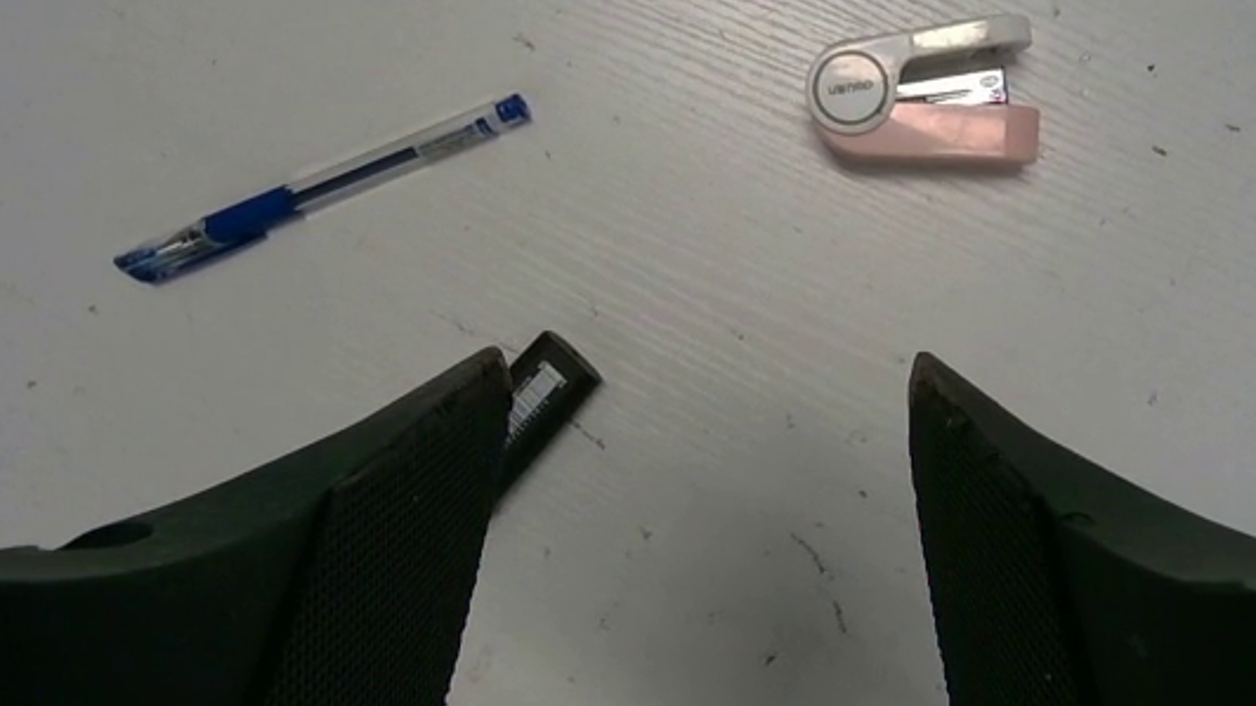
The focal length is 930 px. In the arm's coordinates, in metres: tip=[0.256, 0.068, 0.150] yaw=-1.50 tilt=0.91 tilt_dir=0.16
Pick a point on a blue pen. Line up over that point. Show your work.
Blue pen: at (241, 225)
Spot straight below the gripper: (775, 328)
Offset right in the picture ≈ -0.175 m
Offset up in the picture ≈ 0.031 m
Picture right, in the arm's axes = (cos(yaw), sin(yaw)) = (cos(-1.50), sin(-1.50)) = (0.071, -0.997)
Picture up, in the arm's axes = (-sin(yaw), cos(yaw)) = (0.997, 0.071)
Move = offset right × picture right + offset up × picture up = -0.175 × (0.071, -0.997) + 0.031 × (0.997, 0.071) = (0.018, 0.177) m
Goal = tip + move = (0.256, 0.068) + (0.018, 0.177) = (0.274, 0.245) m
Distance to move = √(0.018² + 0.177²) = 0.178 m
Lined up before moving (within 0.02 m)? 0.178 ≥ 0.02, so no
